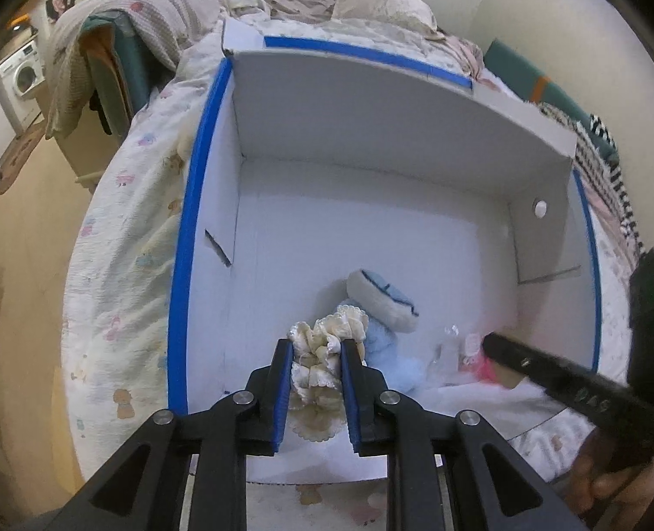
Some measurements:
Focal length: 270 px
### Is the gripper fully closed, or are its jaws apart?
Jaws apart, partly open

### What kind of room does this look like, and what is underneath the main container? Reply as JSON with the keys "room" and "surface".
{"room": "bedroom", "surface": "bed with a patterned cover"}

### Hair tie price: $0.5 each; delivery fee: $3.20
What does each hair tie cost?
$0.5

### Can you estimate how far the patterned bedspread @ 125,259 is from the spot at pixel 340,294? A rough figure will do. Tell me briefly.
~21 centimeters

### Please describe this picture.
A black gripper holds a cream, ruffled fabric item over a white box with blue edges that has a few small items in it and sits on a bed, while a hand and another black tool show at the right.

